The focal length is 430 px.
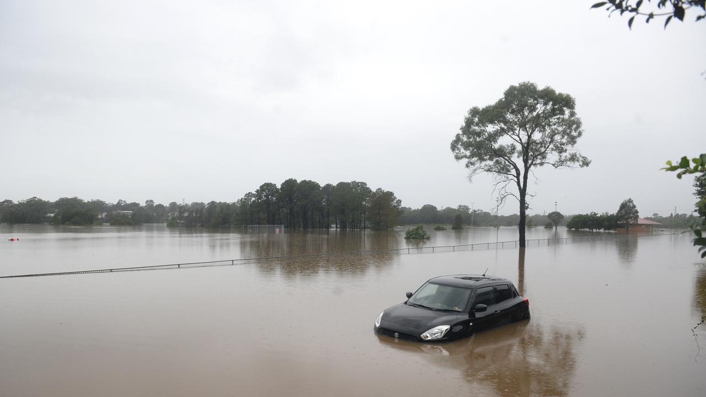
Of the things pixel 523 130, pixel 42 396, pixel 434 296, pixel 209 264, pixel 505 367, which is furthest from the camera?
pixel 523 130

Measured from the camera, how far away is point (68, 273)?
66.5 ft

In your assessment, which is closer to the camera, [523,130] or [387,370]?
[387,370]

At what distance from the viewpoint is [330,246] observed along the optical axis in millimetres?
42094

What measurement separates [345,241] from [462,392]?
44.1 m

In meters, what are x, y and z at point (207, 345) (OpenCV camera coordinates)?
(-3.09, 3.12, 9.16)

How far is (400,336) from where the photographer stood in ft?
30.9

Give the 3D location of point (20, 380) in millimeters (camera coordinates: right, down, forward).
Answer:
(-5489, 3002, 7117)

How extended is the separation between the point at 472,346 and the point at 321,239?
48.8 m

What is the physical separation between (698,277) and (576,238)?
1438 inches

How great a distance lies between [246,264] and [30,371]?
686 inches

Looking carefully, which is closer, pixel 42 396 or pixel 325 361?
pixel 42 396

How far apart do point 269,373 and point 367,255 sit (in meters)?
24.5

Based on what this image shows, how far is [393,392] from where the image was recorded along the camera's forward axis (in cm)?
657

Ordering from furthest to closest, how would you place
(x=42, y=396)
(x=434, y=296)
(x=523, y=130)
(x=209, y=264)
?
(x=523, y=130), (x=209, y=264), (x=434, y=296), (x=42, y=396)

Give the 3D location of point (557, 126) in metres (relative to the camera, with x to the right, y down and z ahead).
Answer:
(16.67, -5.87, 35.16)

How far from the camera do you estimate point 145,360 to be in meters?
8.09

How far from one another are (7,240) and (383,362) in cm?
5719

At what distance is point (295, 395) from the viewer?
6.46 metres

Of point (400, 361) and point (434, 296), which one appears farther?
point (434, 296)

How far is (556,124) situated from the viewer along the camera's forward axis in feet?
115

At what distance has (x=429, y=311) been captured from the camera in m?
9.85

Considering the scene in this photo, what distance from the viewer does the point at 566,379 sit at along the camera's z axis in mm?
7250
